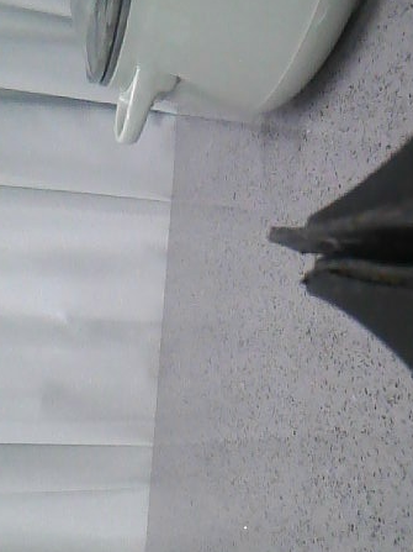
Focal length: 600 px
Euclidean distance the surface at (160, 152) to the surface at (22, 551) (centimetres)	51.1
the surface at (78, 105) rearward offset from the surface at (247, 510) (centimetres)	28.2
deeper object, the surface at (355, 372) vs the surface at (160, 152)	surface at (160, 152)
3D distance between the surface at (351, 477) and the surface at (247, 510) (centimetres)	16.5
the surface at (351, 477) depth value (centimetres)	32.5
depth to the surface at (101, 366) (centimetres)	76.5
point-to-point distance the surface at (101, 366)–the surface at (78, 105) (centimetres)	32.6
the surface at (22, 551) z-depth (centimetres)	73.8
